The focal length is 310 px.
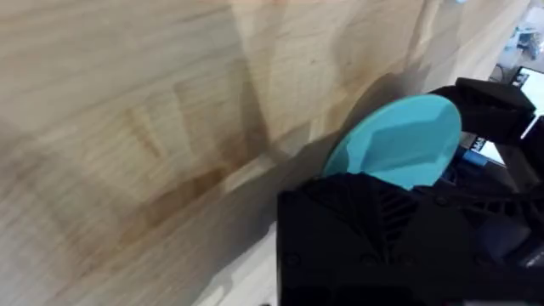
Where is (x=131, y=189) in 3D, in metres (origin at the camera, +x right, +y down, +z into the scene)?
(-0.039, 0.009, 0.088)

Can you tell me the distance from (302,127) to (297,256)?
2.33 inches

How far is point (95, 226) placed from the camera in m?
0.084

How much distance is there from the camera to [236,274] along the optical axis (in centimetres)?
17.2

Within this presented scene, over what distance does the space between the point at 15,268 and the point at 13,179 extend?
0.96 inches

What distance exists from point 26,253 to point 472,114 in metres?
0.286

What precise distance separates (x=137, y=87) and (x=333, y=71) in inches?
3.85

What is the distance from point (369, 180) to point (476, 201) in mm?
77

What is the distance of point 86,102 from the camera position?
67 mm

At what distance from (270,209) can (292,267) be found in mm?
45

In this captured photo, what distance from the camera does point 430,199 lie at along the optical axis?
159mm

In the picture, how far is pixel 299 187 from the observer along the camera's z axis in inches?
6.90

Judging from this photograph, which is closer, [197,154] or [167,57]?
[167,57]

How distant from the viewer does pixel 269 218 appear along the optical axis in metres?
0.170

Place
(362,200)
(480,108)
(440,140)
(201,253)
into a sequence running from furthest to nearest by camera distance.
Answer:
(480,108) → (440,140) → (362,200) → (201,253)

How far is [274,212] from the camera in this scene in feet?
0.560

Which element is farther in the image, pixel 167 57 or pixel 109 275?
pixel 109 275

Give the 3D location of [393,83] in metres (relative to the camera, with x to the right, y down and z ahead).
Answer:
(0.091, -0.053, 0.227)

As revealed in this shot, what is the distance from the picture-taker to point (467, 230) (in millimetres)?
139

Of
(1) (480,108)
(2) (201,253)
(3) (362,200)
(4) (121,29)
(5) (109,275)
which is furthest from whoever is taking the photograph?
(1) (480,108)

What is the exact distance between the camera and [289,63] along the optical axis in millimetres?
117

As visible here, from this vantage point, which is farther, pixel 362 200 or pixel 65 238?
pixel 362 200

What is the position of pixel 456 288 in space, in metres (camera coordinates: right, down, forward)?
(0.061, 0.044, 0.102)
